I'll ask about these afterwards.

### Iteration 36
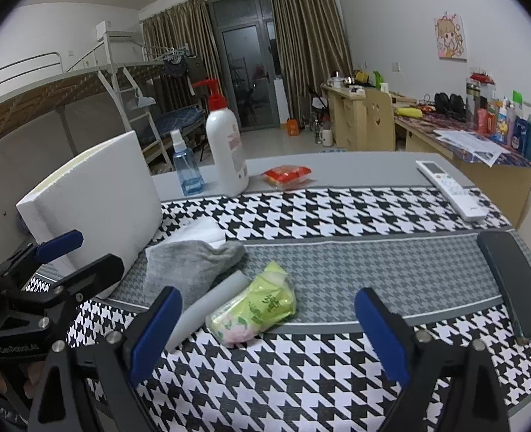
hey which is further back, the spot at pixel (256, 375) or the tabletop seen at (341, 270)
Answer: The tabletop seen at (341, 270)
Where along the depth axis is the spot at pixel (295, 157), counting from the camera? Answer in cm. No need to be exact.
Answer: 49cm
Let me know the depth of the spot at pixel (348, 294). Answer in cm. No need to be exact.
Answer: 19cm

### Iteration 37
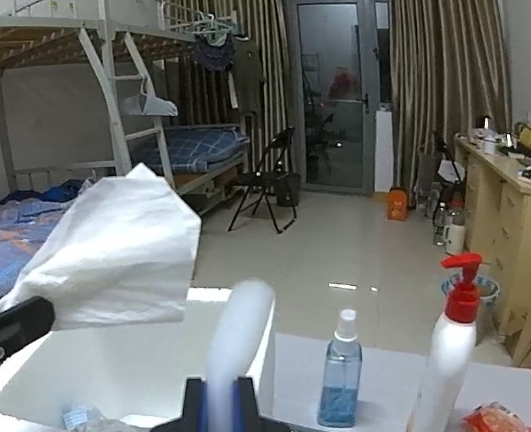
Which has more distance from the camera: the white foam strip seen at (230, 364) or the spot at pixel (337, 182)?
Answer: The spot at pixel (337, 182)
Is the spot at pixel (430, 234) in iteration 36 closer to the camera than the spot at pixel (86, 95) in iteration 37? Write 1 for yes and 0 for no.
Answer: 1
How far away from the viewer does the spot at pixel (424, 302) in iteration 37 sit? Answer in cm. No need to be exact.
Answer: 199cm
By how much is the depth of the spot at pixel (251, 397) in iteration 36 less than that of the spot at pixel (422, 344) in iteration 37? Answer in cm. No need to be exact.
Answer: 151cm
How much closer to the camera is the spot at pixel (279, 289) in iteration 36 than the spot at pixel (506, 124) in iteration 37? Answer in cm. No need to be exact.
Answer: 291cm
